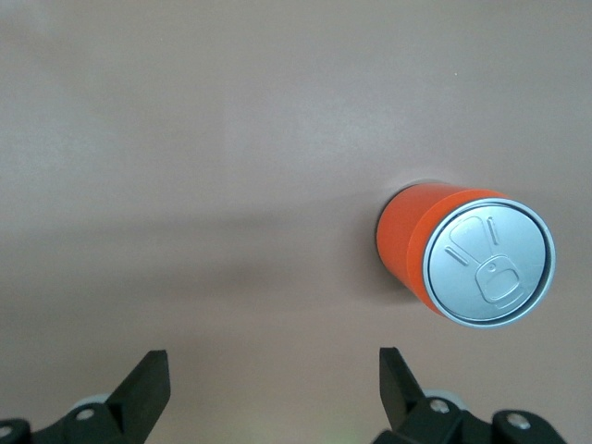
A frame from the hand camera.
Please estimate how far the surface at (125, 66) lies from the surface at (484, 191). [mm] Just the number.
575

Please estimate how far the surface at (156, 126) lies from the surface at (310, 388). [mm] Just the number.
547

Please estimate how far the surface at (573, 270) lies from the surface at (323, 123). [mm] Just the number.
529

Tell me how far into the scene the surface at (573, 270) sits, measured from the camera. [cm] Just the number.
65.0

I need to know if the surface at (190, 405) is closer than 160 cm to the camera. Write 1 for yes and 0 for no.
1

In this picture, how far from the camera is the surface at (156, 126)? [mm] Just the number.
596

